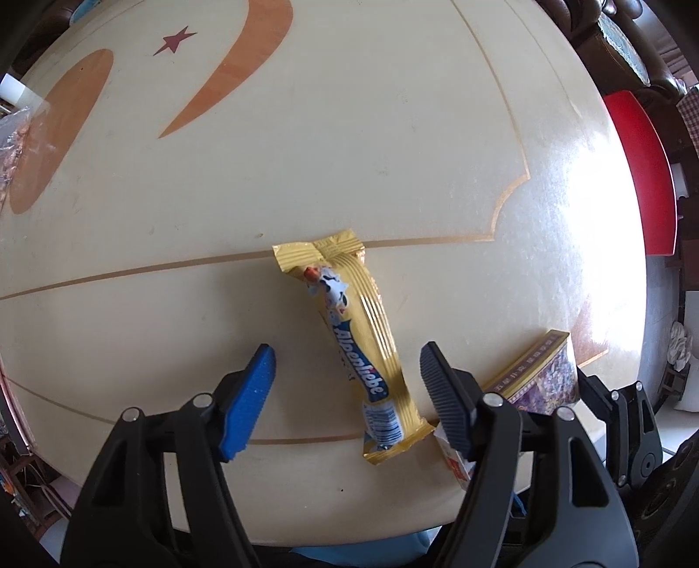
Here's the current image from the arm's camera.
- Please tell me the depth of the surface at x=293, y=467 as seen from the camera. Tell me briefly.
- 4.9 inches.
- How far off is the surface at x=255, y=71 from whoever took this picture? Answer in a sentence.
- It's about 4.7 inches away.
- I want to know how far the surface at x=292, y=481 is from the camera. Tell me briefly.
- 4.9 inches from the camera.
- What distance is the surface at x=144, y=292 from the camera at? Answer in a sentence.
- It's about 4.6 inches away.
- How much distance separates the camera from the surface at x=204, y=259? Answer in a sentence.
- The depth is 4.7 inches.
